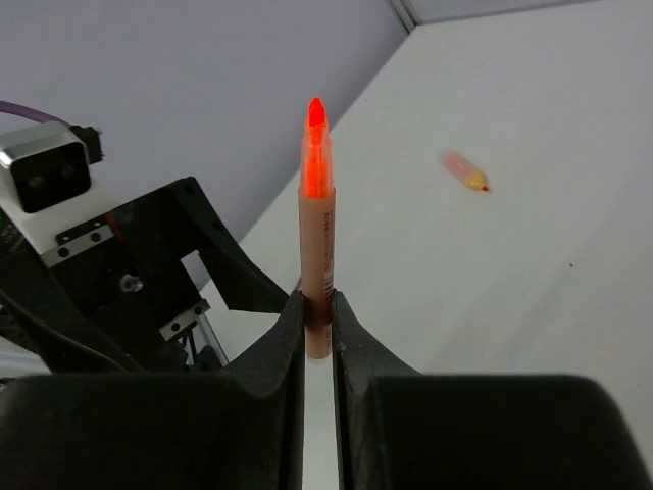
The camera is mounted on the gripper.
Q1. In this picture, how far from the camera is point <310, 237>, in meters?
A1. 0.12 m, roughly.

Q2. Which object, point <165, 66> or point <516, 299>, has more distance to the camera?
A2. Point <165, 66> lies farther out.

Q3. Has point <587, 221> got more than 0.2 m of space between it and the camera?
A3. Yes

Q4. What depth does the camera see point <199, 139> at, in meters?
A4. Depth: 0.74 m.

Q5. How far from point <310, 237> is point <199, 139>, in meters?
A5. Somewhere around 0.69 m.

